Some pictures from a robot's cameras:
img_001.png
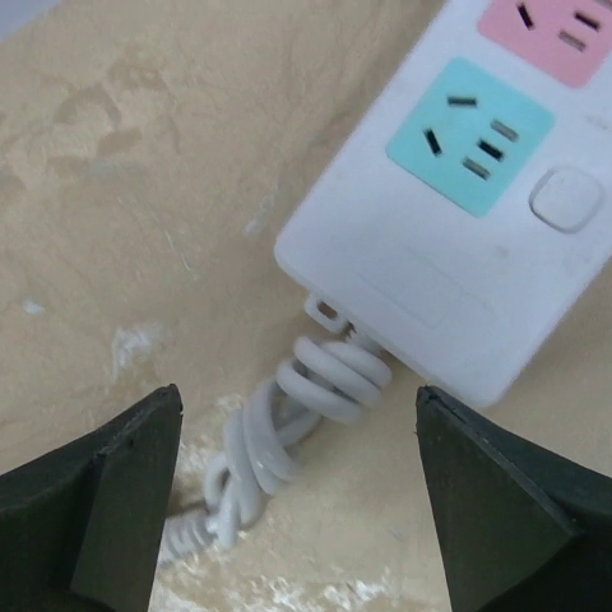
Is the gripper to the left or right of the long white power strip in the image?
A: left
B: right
A
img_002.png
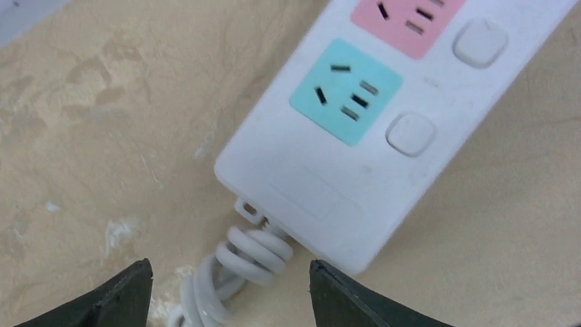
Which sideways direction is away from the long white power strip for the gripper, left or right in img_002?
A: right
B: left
B
